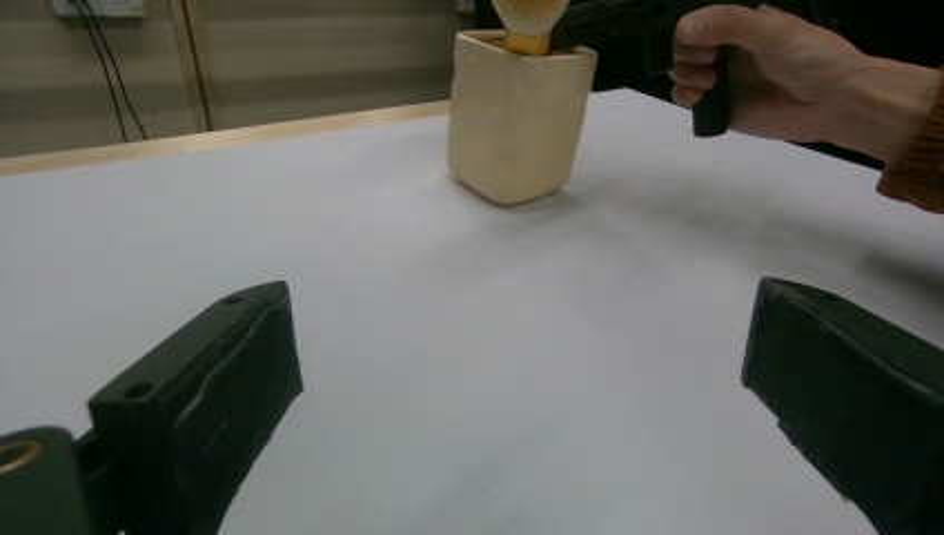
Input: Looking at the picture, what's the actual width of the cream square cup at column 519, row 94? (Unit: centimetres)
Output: roughly 9.7cm
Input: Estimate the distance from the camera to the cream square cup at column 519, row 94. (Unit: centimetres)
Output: roughly 31.1cm
